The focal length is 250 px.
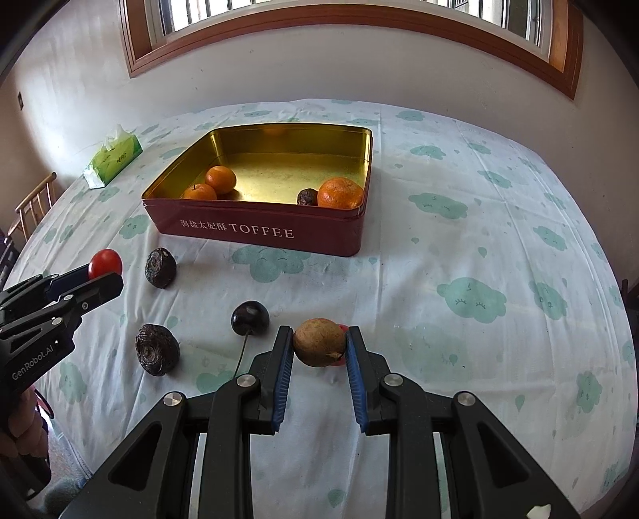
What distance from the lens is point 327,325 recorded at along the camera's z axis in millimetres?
114

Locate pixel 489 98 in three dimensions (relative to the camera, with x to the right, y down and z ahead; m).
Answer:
(0.470, -0.479, 0.426)

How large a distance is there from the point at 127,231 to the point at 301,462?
328mm

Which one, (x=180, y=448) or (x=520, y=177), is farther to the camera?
(x=520, y=177)

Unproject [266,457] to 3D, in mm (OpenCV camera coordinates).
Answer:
(-33, 119, 122)

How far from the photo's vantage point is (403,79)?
47.8 cm

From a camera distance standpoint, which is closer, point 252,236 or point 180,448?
point 180,448

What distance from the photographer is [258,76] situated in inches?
21.59

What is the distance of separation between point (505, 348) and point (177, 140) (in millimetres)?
650

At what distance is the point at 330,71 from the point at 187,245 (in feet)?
2.01

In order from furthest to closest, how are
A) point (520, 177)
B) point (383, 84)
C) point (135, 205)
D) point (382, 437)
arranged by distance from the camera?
point (383, 84), point (520, 177), point (135, 205), point (382, 437)

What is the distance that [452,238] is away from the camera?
0.731 ft

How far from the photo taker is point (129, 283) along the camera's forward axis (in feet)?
0.67

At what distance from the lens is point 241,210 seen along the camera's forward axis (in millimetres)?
193

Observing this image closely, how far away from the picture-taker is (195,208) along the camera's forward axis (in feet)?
0.66

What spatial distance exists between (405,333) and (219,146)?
0.36 m

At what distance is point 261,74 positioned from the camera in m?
0.54

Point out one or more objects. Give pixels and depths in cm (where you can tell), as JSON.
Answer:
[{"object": "dark cherry", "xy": [250, 318], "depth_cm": 16.1}, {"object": "small dark fruit", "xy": [306, 197], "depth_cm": 21.6}, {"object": "red toffee tin", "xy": [260, 232], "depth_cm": 20.9}, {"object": "brown round fruit", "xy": [320, 341], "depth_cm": 10.9}, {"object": "small red tomato", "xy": [343, 327]}]
